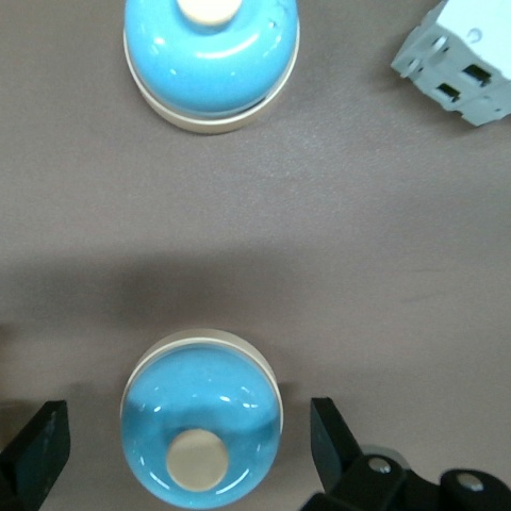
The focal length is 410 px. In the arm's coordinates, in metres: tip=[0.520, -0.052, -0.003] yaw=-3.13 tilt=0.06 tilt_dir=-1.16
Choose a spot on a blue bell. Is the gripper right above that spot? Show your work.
Blue bell: pixel (200, 426)
Going straight down, the gripper lands at: (189, 407)
Error right in the image ≈ 0.006 m
Error up in the image ≈ 0.006 m, after correcting for the viewing angle (in raw pixels, the point is below the landing spot)
Image right, in the arm's axes = (cos(yaw), sin(yaw)) = (cos(-3.13), sin(-3.13)) = (-1.000, -0.012)
Image up, in the arm's axes = (-sin(yaw), cos(yaw)) = (0.012, -1.000)
Move = error right * image right + error up * image up = 0.006 * (-1.000, -0.012) + 0.006 * (0.012, -1.000) = (-0.006, -0.006) m
New position = tip + move = (0.520, -0.052) + (-0.006, -0.006) = (0.514, -0.058) m
Distance to move = sqrt((-0.006)^2 + (-0.006)^2) = 0.008 m
Lined up (within 0.02 m)? 0.008 < 0.02, so yes
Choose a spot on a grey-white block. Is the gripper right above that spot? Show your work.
Grey-white block: pixel (487, 69)
Going straight down, the gripper lands at: (189, 407)
Error right in the image ≈ 0.097 m
Error up in the image ≈ 0.119 m
Image right, in the arm's axes = (cos(yaw), sin(yaw)) = (cos(-3.13), sin(-3.13)) = (-1.000, -0.012)
Image up, in the arm's axes = (-sin(yaw), cos(yaw)) = (0.012, -1.000)
Move = error right * image right + error up * image up = 0.097 * (-1.000, -0.012) + 0.119 * (0.012, -1.000) = (-0.096, -0.120) m
New position = tip + move = (0.520, -0.052) + (-0.096, -0.120) = (0.424, -0.172) m
Distance to move = sqrt((-0.096)^2 + (-0.120)^2) = 0.154 m
Lined up (within 0.02 m)? 0.154 >= 0.02, so no
